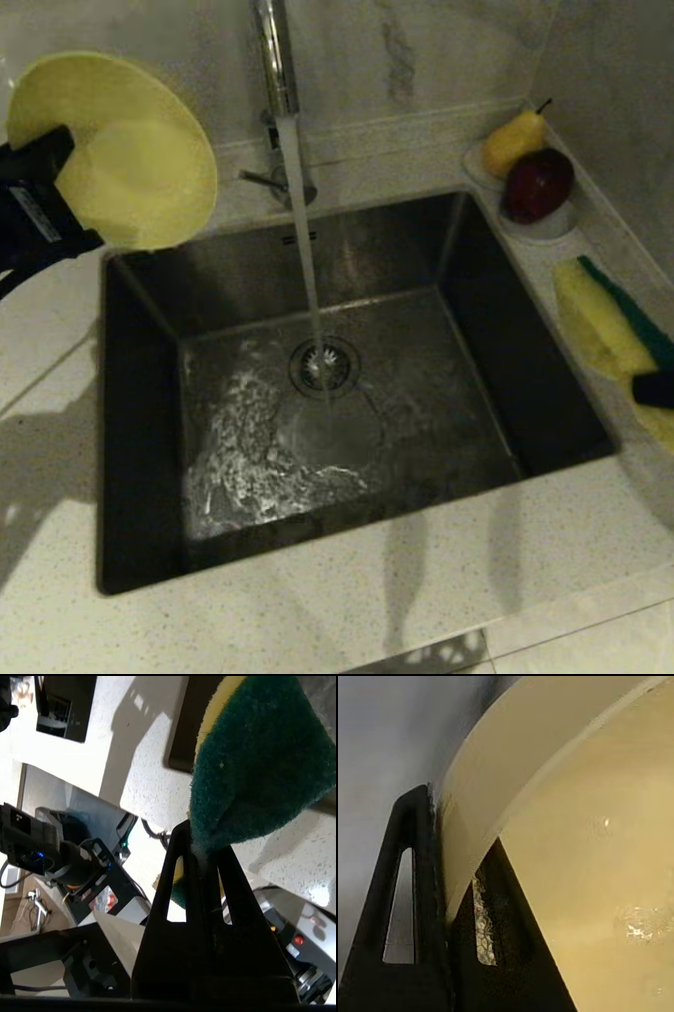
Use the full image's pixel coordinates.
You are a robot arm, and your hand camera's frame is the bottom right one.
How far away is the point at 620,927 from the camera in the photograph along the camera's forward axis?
186 millimetres

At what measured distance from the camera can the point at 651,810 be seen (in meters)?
0.177

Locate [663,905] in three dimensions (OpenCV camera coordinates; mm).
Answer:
(49, 20, 186)

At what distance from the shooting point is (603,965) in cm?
17.9

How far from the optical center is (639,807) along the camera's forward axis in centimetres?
17.5

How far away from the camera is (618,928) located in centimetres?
18.6

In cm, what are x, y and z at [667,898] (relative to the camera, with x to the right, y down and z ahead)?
(5.0, 1.7, 18.6)

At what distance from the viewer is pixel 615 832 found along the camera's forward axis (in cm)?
17.7

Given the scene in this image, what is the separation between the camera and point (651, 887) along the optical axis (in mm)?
186

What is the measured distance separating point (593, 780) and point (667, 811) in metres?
0.027

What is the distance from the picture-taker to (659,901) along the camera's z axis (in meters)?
0.186

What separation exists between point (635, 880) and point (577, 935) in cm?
2.6

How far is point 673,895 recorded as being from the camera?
0.186 m

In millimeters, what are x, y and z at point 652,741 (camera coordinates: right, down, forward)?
(40, -30, 162)
